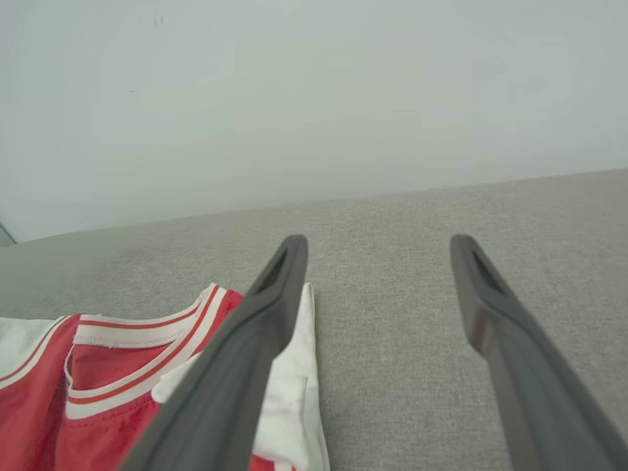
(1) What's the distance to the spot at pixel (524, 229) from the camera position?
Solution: 30.2 centimeters.
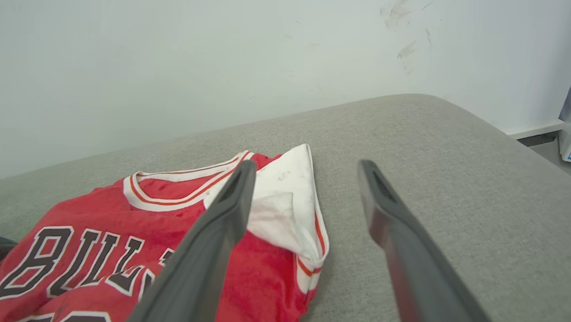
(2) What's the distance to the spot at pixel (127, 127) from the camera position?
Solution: 61.2 centimeters.
